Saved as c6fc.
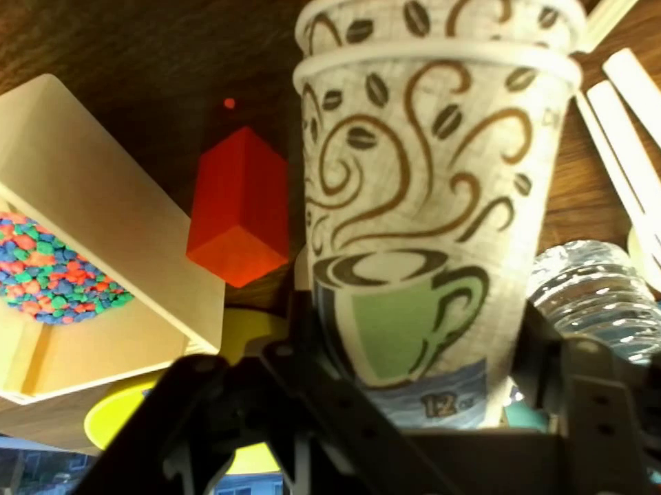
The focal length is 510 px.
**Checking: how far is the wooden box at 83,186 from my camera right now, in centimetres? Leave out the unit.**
18.7

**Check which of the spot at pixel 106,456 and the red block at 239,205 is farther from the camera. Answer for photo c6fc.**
red block at 239,205

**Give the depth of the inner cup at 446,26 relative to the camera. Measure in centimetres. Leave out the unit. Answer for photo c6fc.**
10.6

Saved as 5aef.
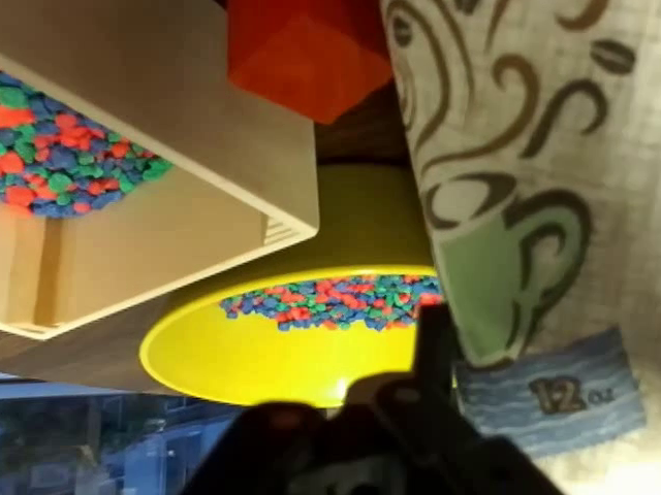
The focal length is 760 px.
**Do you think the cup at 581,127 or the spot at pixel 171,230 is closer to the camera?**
cup at 581,127

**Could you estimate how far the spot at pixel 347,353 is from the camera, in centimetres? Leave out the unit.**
41.3

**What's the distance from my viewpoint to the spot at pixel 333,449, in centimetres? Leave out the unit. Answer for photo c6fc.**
8.4

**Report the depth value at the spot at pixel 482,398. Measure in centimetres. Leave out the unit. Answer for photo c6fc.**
14.2

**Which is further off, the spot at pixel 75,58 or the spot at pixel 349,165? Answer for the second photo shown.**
spot at pixel 349,165

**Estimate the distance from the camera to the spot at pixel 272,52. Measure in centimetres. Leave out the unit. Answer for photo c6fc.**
19.1

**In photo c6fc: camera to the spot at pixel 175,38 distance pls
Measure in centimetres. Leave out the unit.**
18.5

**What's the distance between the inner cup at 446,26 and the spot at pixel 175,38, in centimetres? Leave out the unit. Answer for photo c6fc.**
11.7

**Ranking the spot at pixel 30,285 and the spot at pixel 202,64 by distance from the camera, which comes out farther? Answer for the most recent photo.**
spot at pixel 30,285

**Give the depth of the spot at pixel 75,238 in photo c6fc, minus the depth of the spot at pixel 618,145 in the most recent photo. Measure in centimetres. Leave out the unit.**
5.5

